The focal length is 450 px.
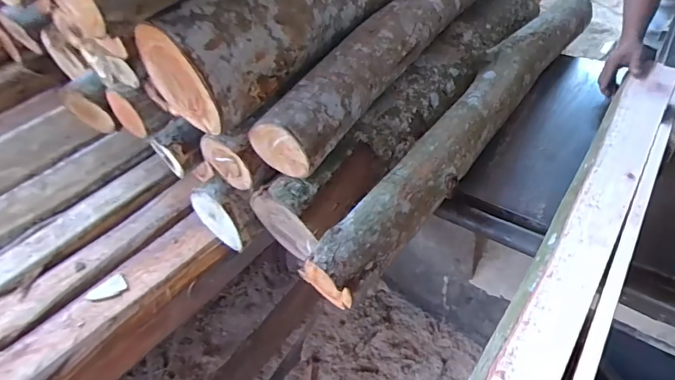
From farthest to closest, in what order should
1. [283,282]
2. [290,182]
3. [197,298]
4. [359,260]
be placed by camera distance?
[283,282]
[197,298]
[290,182]
[359,260]

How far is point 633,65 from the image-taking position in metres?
1.011

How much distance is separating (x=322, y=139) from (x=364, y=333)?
3.088ft

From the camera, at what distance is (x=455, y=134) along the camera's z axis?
2.964 feet

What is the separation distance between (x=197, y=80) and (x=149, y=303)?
0.543 metres

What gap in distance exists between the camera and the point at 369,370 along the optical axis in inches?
59.08

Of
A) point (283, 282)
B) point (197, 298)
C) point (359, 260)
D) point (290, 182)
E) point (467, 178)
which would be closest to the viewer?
point (359, 260)

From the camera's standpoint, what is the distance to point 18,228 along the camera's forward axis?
1.199m

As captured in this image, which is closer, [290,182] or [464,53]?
[290,182]

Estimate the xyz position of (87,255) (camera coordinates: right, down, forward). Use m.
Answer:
(-0.596, 0.152, 1.151)

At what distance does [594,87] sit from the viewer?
3.596 ft

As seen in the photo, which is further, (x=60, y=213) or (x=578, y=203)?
(x=60, y=213)

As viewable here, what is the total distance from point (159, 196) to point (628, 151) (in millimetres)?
1139

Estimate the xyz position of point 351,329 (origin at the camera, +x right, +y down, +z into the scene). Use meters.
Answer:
(0.055, 0.472, 1.567)

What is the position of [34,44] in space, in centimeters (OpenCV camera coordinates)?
(-87.7, -42.9, 135.5)

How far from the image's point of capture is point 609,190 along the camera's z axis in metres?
0.785

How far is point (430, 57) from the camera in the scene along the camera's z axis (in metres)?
1.112

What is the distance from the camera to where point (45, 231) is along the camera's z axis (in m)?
1.189

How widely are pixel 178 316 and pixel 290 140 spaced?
55.4cm

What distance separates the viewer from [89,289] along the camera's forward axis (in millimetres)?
1094

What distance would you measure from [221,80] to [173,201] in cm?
53.1

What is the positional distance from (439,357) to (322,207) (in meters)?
0.869

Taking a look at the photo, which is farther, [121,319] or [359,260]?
[121,319]
